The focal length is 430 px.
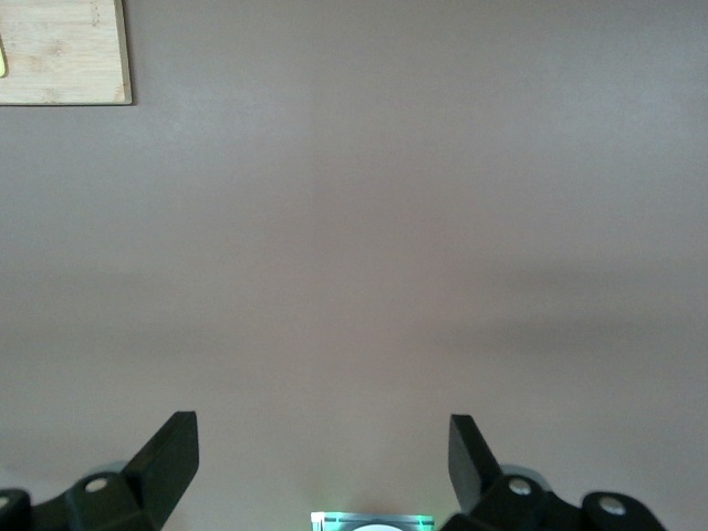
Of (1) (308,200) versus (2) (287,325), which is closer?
(1) (308,200)

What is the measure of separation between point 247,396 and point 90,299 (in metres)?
0.270

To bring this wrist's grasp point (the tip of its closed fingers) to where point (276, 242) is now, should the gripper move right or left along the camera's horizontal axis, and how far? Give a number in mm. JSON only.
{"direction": "left", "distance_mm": 100}

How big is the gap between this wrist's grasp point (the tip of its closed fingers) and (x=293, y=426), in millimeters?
528

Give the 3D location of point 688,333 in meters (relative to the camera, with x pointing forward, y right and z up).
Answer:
(0.587, 0.459, -0.092)

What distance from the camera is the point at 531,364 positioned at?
1.998ft

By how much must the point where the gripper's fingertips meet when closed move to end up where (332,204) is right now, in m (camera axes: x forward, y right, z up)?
(0.407, -0.022, 0.144)

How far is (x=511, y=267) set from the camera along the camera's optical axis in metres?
0.578

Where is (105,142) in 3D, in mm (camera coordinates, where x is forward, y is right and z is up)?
(568, -336, 167)

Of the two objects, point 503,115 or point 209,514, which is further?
point 209,514

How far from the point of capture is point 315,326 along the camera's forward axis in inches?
24.12

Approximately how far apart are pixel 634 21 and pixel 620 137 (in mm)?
132

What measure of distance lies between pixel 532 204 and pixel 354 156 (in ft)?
0.789

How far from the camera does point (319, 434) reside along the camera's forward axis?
653mm

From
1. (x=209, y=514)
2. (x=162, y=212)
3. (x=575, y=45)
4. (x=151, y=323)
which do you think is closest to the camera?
(x=575, y=45)

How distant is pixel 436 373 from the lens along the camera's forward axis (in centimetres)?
61.9

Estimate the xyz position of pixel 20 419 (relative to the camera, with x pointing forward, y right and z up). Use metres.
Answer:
(0.674, -0.534, -0.243)

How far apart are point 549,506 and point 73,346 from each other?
0.720 m

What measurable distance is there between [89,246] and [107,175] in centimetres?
10.7

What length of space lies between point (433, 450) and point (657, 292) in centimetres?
38.8

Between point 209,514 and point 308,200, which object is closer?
point 308,200

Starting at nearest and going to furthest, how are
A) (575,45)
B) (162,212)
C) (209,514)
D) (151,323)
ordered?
(575,45) < (162,212) < (151,323) < (209,514)

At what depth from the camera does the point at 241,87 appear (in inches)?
21.38

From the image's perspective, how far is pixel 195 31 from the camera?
530 millimetres

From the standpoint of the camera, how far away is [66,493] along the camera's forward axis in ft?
0.352

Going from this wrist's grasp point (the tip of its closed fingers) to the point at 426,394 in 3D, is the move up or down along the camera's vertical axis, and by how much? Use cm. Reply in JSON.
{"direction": "down", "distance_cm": 12.7}

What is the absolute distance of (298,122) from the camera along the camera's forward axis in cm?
54.9
